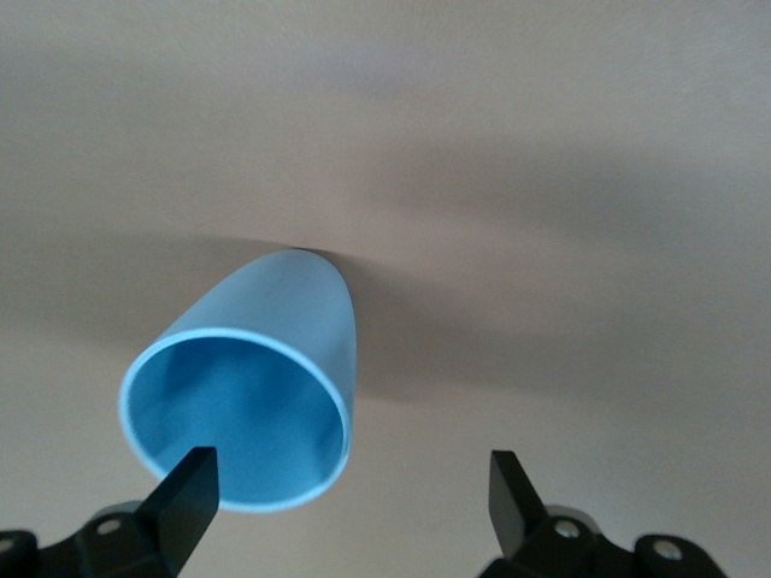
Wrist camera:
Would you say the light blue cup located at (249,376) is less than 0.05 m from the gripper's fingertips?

No.

